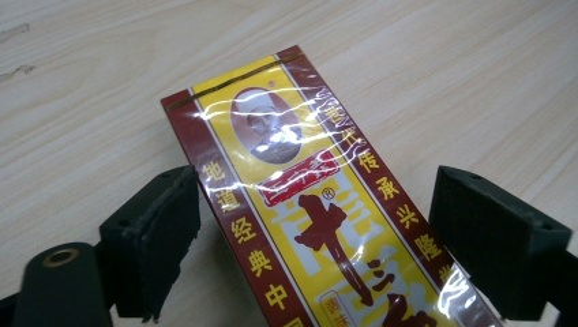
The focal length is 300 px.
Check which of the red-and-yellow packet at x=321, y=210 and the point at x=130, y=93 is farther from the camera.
The point at x=130, y=93.
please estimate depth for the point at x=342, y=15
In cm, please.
It's roughly 16.3 cm from the lens.
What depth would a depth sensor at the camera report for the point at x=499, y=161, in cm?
Approximately 13.5 cm.
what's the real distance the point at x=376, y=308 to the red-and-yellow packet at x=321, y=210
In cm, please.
Around 3.3 cm.
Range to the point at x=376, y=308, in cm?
I'd estimate 8.5 cm.
